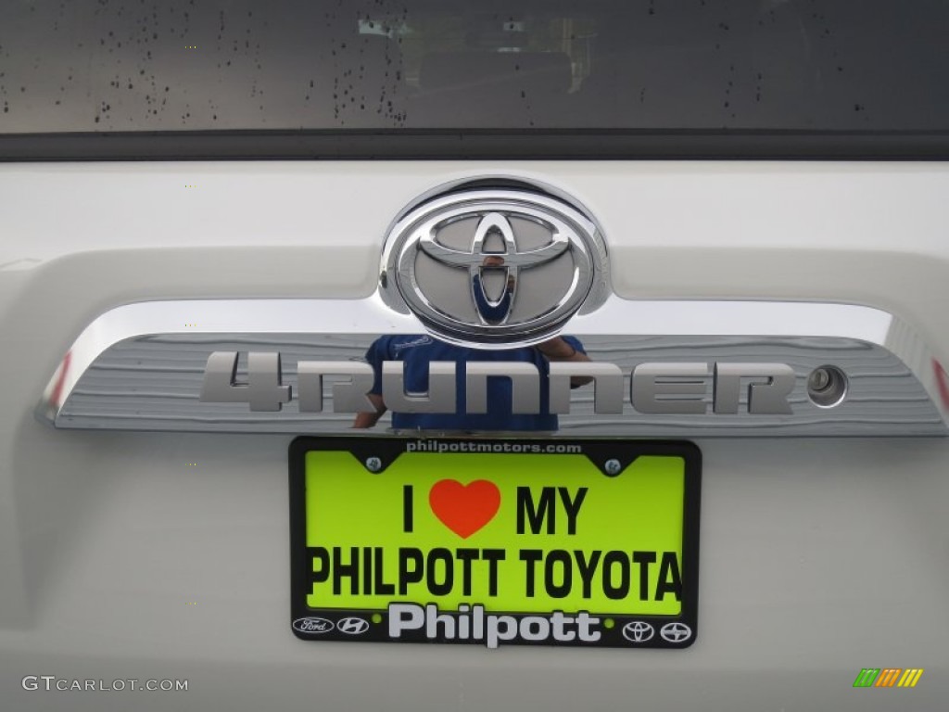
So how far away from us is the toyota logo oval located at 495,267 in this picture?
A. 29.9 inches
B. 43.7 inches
B
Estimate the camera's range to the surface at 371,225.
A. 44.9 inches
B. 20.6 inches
A
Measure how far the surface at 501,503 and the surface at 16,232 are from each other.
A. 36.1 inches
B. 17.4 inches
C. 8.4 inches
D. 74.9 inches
B
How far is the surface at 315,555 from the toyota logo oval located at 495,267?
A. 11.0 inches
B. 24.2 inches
A
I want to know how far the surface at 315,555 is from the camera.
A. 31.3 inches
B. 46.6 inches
B
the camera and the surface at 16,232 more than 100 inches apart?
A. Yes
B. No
B
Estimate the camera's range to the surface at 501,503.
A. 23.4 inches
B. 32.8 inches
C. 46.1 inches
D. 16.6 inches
C
